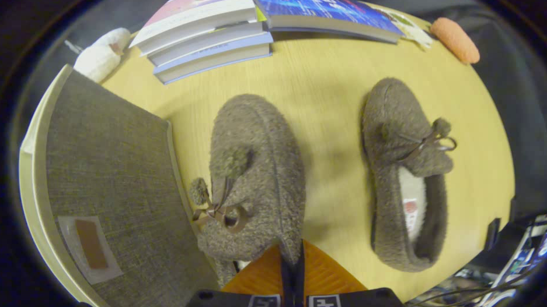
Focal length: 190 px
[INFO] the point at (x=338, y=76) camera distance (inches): 9.1
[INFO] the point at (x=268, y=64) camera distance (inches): 9.3
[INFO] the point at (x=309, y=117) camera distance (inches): 8.4
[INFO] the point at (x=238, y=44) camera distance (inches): 8.1
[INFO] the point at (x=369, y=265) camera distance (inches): 6.4
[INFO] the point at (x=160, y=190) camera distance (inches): 5.9
